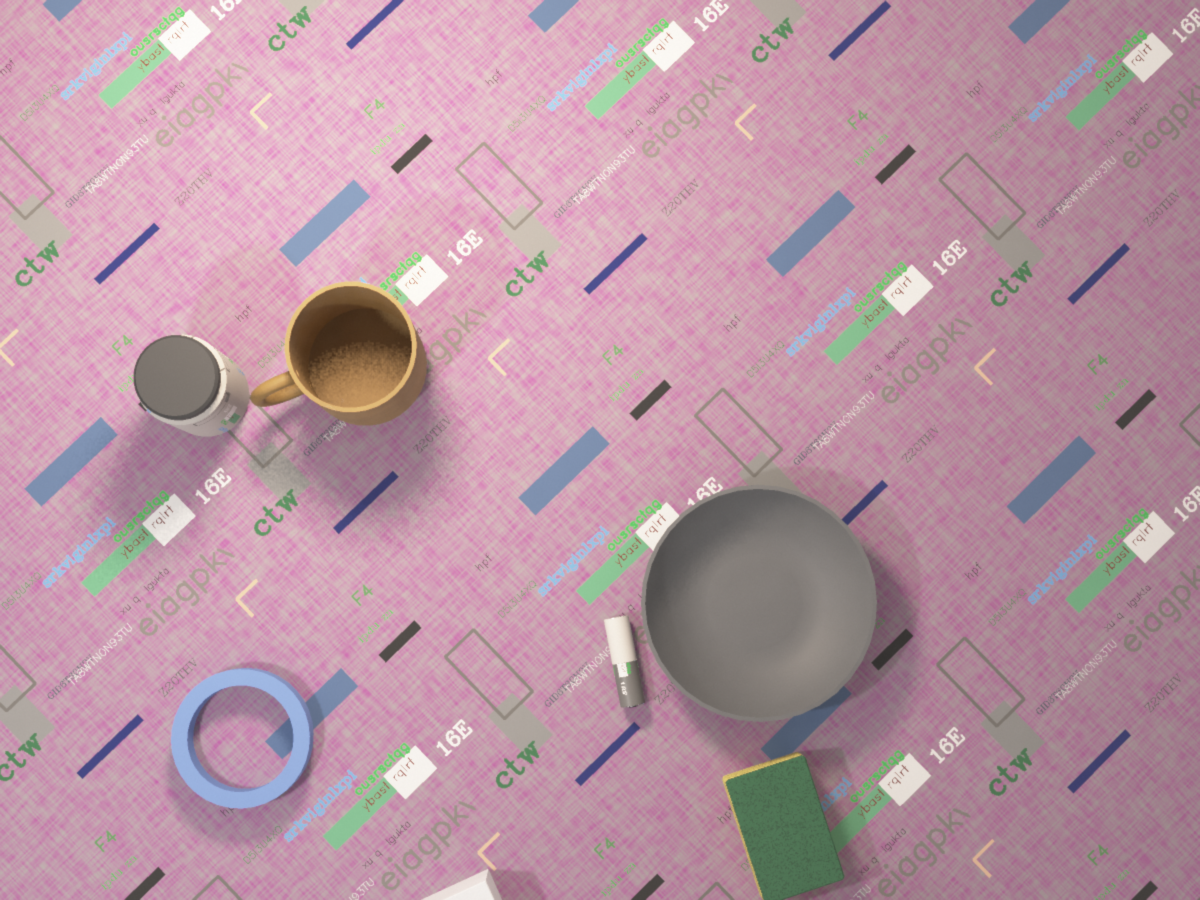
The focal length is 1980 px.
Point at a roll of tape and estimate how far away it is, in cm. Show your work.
Position in the image: (189, 756)
Edge pixels: (178, 769), (306, 705)
Size in pixels = sqrt((306 - 178)**2 + (769 - 705)**2) = 143 px
True size ~ 10.2 cm
Depth = focal length * true size / size in pixels = 1980 * 10.2 / 143 = 141.2 cm
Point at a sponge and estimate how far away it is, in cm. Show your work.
Position in the image: (783, 827)
Edge pixels: (742, 841), (823, 814)
Size in pixels = sqrt((823 - 742)**2 + (841 - 814)**2) = 85 px
True size ~ 6.1 cm
Depth = focal length * true size / size in pixels = 1980 * 6.1 / 85 = 142.1 cm
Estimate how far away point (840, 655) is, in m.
1.44
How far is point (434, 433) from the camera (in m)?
1.46
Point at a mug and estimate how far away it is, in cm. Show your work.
Position in the image: (350, 356)
Edge pixels: (285, 339), (426, 366)
Size in pixels = sqrt((426 - 285)**2 + (366 - 339)**2) = 144 px
True size ~ 9.9 cm
Depth = focal length * true size / size in pixels = 1980 * 9.9 / 144 = 136.1 cm
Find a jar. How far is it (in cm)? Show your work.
Position in the image: (191, 385)
Edge pixels: (166, 422), (215, 349)
Size in pixels = sqrt((215 - 166)**2 + (422 - 349)**2) = 88 px
True size ~ 5.9 cm
Depth = focal length * true size / size in pixels = 1980 * 5.9 / 88 = 132.8 cm
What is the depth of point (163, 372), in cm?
133.2
